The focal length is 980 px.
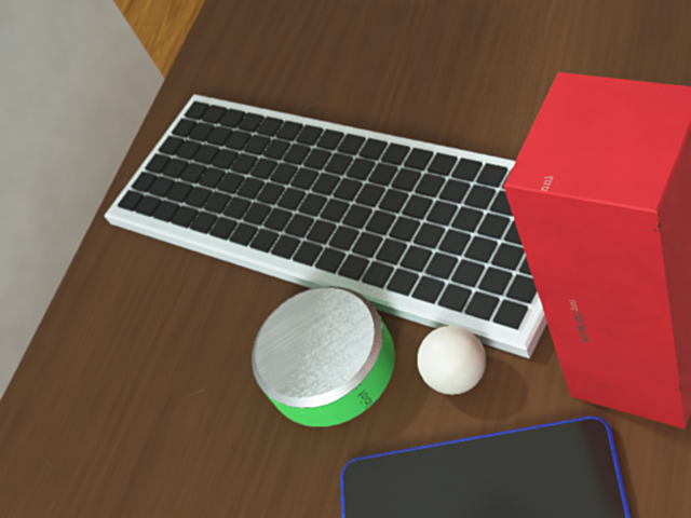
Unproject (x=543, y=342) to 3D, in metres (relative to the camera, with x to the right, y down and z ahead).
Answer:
(0.118, 0.050, 0.582)

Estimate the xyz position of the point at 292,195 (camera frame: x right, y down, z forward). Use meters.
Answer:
(-0.038, -0.045, 0.696)

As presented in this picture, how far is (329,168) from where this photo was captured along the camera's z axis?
0.70 metres

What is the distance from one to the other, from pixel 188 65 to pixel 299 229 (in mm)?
254

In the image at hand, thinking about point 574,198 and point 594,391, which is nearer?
point 574,198

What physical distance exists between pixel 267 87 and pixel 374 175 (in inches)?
6.56

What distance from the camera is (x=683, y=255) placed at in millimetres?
432

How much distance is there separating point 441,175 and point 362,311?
12.6 centimetres

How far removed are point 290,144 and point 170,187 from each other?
0.10 m

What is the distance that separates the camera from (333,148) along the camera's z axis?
0.71 m

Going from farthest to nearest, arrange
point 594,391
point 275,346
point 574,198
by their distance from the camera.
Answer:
point 275,346
point 594,391
point 574,198

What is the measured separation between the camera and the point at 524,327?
0.58 meters

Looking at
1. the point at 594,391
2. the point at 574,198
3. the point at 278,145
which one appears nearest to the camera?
the point at 574,198

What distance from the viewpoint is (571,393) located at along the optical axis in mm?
551

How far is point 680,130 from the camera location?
394 mm

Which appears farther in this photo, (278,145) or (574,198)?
(278,145)

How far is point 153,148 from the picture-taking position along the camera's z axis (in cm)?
80.3

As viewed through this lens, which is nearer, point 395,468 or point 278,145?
point 395,468

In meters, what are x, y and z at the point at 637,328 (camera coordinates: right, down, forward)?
(0.137, 0.033, 0.457)

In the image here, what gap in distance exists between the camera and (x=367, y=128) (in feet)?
2.41

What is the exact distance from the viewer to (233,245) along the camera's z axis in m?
0.69

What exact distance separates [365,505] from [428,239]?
0.18 metres

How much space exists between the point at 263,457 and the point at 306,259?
136 mm
